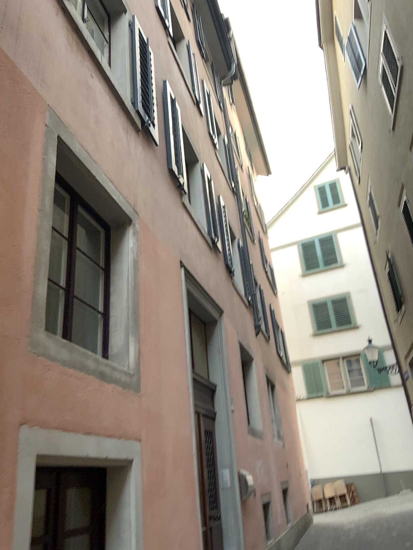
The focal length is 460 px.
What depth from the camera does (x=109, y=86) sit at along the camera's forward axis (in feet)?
12.6

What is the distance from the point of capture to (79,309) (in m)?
3.58

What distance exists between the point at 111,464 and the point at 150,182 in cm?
264

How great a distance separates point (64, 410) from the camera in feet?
7.58

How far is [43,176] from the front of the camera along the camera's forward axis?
2510 mm

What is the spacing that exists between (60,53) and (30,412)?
2.26 m

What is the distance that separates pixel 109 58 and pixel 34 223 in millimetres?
2833

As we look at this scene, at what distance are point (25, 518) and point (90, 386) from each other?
0.78m

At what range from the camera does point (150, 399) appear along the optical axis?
3.44 meters

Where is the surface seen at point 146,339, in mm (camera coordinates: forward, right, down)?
(3564, -471, 509)

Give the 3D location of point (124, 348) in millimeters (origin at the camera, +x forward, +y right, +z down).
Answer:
(3285, -587, 531)

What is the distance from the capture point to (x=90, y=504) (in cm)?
270

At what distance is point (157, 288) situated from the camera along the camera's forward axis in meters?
4.00

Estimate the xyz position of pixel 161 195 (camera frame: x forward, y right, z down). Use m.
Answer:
(4.70, -0.47, -0.79)

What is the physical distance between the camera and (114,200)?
3.47 meters

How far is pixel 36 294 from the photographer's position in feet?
7.36

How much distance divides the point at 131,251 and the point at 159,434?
1420 mm

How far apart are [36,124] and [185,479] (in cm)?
290
